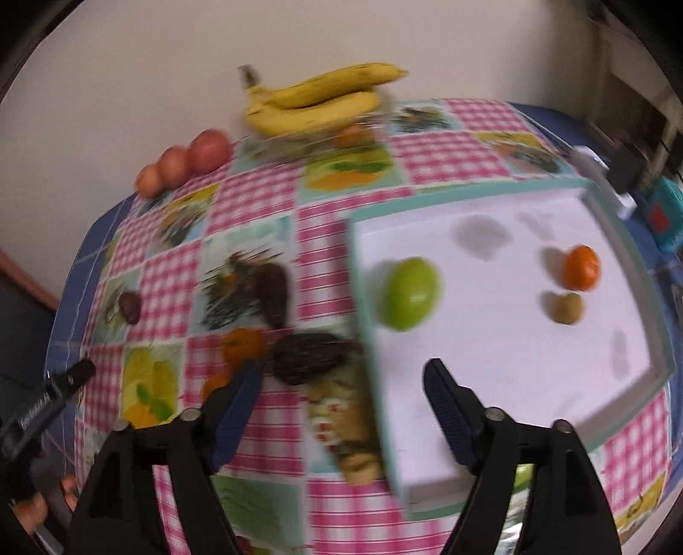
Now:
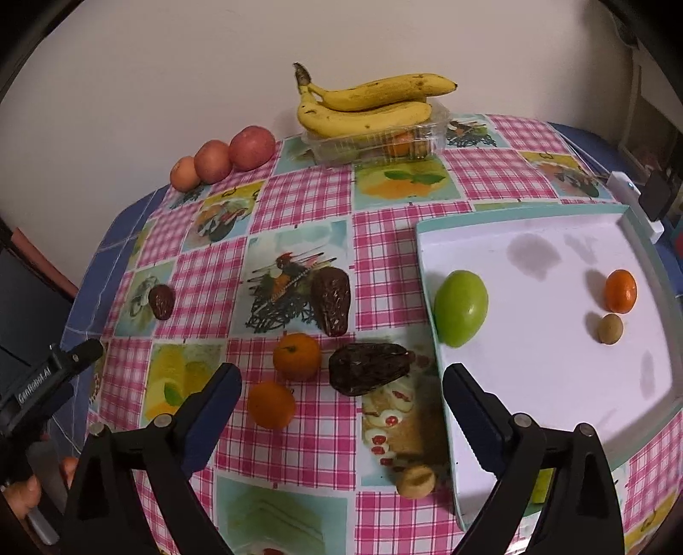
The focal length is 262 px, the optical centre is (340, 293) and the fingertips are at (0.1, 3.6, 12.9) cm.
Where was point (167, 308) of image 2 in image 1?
[135, 313]
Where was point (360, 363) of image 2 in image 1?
[294, 353]
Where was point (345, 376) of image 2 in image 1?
[281, 366]
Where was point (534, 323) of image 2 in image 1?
[483, 306]
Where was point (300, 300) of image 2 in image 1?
[248, 296]
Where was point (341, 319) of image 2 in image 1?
[279, 313]
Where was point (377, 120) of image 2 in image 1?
[321, 114]
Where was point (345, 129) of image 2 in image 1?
[289, 126]
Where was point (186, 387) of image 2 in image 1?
[155, 385]
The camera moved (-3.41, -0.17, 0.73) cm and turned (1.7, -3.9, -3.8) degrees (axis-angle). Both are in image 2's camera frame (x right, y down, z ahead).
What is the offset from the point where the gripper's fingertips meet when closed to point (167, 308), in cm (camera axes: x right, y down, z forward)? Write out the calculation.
Match in image 1: (135, 313)
Lens distortion: too large to triangulate
Depth by eye ≈ 25.8 cm
Right of the camera ≈ -20.1 cm
Down from the camera ≈ 1.7 cm
From the fingertips = (right, down, depth) − fingertips = (-20.1, 1.7, 25.8) − (0.1, 3.6, 12.9) = (-20.2, -1.9, 12.9) cm
Would closing now pinch that exact spot? no
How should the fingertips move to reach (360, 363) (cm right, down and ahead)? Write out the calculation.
Match in image 1: (294, 353)
Lens distortion: small
With the camera's turn undone = (294, 353) rotated by (-1.7, 3.9, 3.8) degrees = (308, 358)
Shift in x = 308 − 360 = -52 px
Pixels from centre = 308 − 340 = -32 px
Depth = (focal length × move right − pixels from centre × move ahead) / shift = (262 × (-3.41) − (-32) × 0.73) / (-52) = (-893.42 − (-23.36)) / (-52) = -870.06 / (-52) = 16.7 cm
Right of the camera = (x − centre x) × depth / focal length = (360 − 340) × 16.7 / 262 = 1.3 cm
Down from the camera = (y − centre y) × depth / focal length = (363 − 293) × 16.7 / 262 = 4.5 cm
From the fingertips = (right, down, depth) − fingertips = (1.3, 4.5, 16.7) − (0.1, 3.6, 12.9) = (1.2, 0.9, 3.8) cm
Would closing now pinch that exact spot? no
